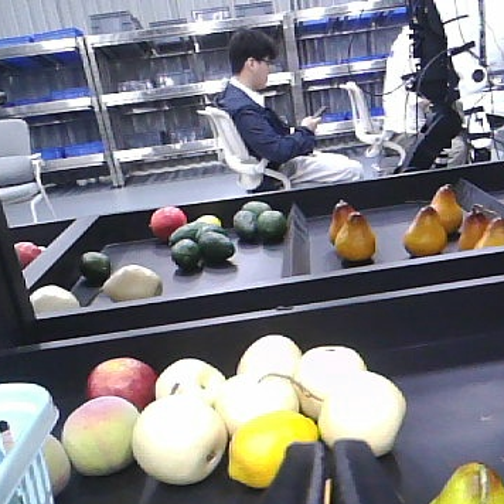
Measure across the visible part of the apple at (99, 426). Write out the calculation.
Real size ≈ 7.7 cm
Opposite edges: (99, 397), (99, 474)
Size in the image = 474 - 397 = 77 px
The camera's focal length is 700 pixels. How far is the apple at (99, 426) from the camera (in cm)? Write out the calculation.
Distance from the camera = focal length · real size / size in the image = 700 · 7.7 / 77 = 70.0 cm
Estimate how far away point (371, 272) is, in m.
0.977
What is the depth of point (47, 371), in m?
0.866
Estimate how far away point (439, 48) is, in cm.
235.9
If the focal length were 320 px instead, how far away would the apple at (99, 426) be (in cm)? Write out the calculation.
Distance from the camera = focal length · real size / size in the image = 320 · 7.7 / 77 = 32.0 cm
